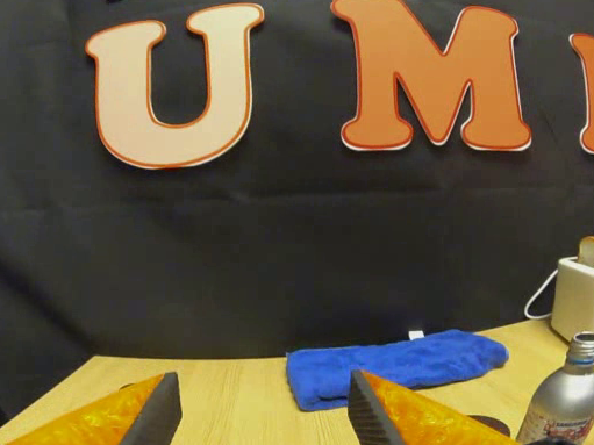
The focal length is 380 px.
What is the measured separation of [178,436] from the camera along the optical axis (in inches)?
15.20

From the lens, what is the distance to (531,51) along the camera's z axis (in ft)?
1.86

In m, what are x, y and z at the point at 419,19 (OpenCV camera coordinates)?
(0.226, -0.405, 0.543)

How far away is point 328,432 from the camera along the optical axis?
39.9 cm

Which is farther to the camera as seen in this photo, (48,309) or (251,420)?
(48,309)

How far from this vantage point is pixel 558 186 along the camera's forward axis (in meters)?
0.60

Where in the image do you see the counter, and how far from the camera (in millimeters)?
(236, 413), 455 millimeters

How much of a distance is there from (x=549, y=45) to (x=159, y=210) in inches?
33.94

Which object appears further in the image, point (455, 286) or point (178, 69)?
point (455, 286)

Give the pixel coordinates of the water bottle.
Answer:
(563, 400)

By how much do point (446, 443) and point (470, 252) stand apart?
589 millimetres

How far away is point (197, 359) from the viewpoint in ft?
2.09

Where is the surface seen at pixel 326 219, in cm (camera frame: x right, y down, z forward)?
(4.7, -0.6, 59.6)

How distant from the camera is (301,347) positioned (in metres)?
0.64

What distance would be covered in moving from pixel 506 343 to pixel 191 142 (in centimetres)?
69.4

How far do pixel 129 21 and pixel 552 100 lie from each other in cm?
82.3

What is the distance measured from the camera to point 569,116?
57.4 cm

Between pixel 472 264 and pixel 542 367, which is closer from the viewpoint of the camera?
pixel 542 367

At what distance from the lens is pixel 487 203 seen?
0.60 metres
